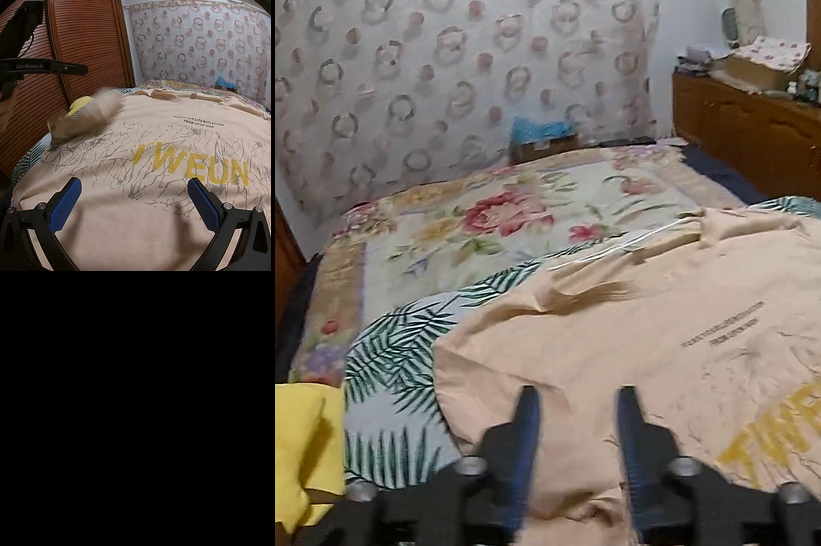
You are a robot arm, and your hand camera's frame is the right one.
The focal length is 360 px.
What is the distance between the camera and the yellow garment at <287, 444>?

Approx. 30.0 centimeters.

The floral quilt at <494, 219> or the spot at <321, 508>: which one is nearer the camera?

The spot at <321, 508>.

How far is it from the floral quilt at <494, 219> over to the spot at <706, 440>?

Approx. 93.1 centimeters.

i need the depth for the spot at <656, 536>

Approx. 5.4 centimeters.

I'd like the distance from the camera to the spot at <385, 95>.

Approx. 162.6 centimeters.

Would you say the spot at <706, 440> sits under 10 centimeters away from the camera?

No.

